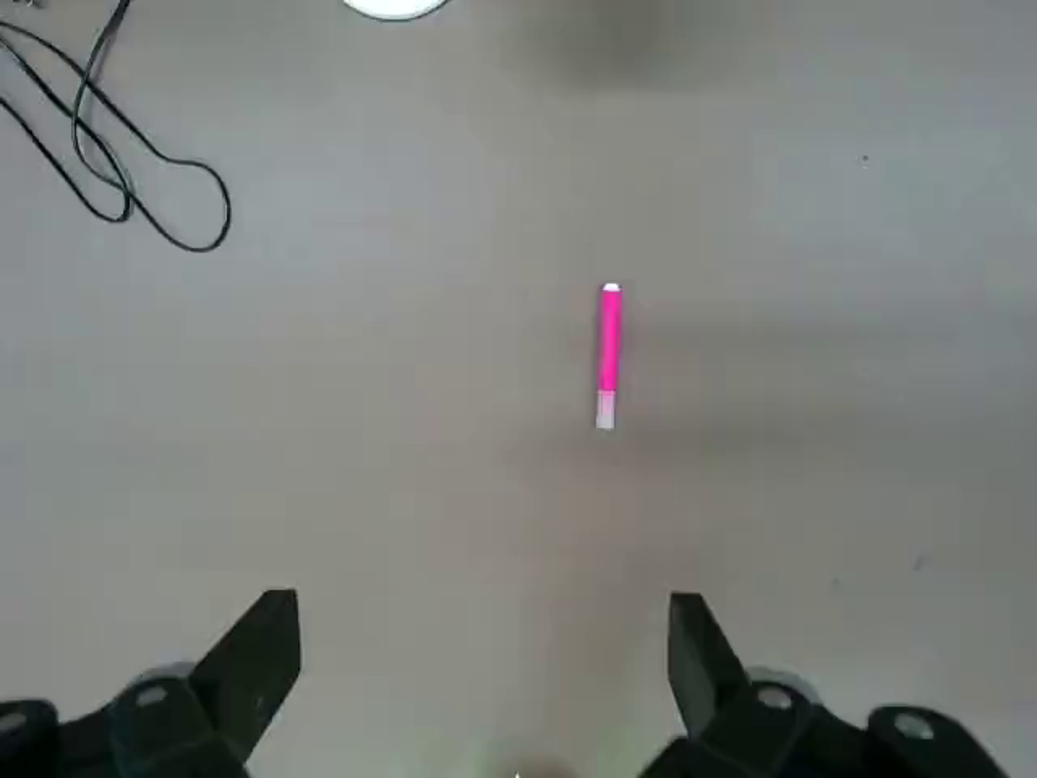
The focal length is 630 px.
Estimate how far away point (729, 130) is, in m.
0.54
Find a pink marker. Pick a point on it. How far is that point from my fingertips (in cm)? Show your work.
Where the fingertips would meet: pixel (488, 602), depth ≈ 15.6 cm
Pink marker: pixel (610, 292), depth ≈ 55.9 cm
Forward = object depth - fingertip depth = 55.9 - 15.6 = 40.3 cm
Right of the fingertips ≈ 8.7 cm
Down from the fingertips ≈ -14.4 cm
Total distance = √(forward² + right² + down²) = √(40.3² + 8.7² + (-14.4)²) = 43.7 cm
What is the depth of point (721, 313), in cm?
57.3
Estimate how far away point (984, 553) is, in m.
0.62
